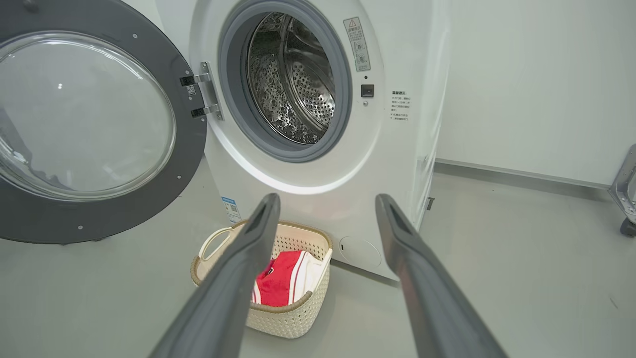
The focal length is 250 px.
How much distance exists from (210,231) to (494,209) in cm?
97.2

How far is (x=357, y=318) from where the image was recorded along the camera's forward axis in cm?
53.2

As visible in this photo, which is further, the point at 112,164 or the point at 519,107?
the point at 519,107

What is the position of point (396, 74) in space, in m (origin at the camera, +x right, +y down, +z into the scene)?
(0.120, -0.179, 0.357)

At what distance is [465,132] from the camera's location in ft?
2.827

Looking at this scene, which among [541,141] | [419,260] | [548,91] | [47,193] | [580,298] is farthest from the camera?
[541,141]

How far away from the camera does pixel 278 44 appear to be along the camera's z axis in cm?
75.6

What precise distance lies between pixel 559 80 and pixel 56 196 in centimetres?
122.8

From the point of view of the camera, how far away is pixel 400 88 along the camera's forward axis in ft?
1.193

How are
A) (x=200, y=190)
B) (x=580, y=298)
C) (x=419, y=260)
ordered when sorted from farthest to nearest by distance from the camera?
(x=200, y=190) → (x=580, y=298) → (x=419, y=260)

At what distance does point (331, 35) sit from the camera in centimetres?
38.8

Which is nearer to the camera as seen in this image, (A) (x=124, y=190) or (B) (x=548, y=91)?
(A) (x=124, y=190)

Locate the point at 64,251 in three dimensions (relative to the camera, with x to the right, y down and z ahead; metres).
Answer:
(-0.874, 0.199, 0.811)

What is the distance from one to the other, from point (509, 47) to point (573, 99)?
24.3cm

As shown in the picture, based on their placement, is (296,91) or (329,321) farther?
(296,91)

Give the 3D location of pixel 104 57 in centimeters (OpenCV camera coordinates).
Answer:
(-34.0, -22.1, 37.8)

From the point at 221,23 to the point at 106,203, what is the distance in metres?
0.417

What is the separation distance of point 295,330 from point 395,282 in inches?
10.68

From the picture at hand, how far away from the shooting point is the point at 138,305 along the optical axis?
0.605 metres

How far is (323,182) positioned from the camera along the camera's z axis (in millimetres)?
541

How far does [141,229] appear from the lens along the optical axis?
88.2cm

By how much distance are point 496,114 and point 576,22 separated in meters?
0.288

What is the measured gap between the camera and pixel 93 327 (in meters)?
0.560
